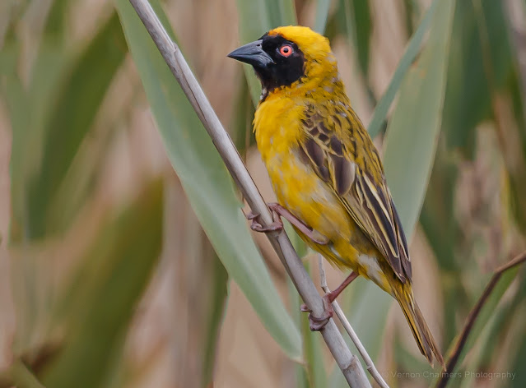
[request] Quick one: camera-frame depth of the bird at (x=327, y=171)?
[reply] Roughly 34.0 cm
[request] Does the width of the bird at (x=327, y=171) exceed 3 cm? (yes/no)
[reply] Yes
